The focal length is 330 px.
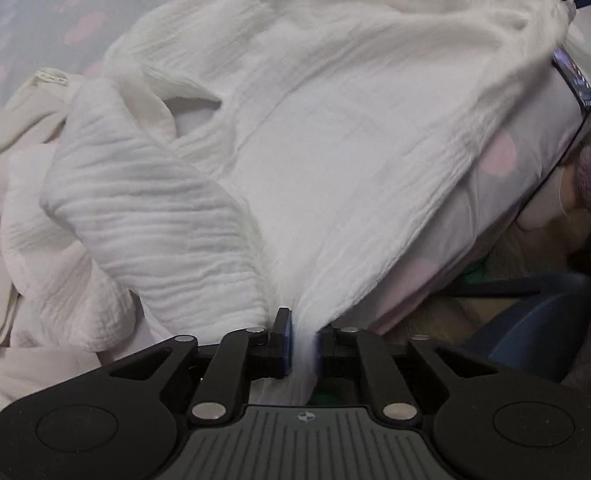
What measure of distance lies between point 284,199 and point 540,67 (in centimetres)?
36.3

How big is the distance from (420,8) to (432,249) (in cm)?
28.3

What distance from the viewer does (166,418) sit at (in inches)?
2.19

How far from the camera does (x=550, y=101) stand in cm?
29.3

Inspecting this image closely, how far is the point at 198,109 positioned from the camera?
26.8 centimetres

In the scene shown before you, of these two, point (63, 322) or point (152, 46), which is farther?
point (152, 46)

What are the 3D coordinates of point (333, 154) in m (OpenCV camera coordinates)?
(0.029, -0.066, 0.246)

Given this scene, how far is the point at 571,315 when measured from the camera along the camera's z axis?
252mm

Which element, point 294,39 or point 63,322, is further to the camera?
point 294,39

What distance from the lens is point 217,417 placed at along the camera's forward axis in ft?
0.192

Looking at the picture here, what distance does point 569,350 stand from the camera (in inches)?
9.50

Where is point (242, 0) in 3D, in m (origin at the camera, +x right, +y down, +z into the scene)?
(-0.056, -0.240, 0.262)

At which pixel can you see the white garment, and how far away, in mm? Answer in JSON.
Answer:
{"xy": [329, 131], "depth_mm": 256}

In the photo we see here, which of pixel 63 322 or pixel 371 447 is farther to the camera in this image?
pixel 63 322

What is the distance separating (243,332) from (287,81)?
0.239 meters

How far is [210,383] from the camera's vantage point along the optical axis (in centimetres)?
7.0

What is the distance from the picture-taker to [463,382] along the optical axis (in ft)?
0.210

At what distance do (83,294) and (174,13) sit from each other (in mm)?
279
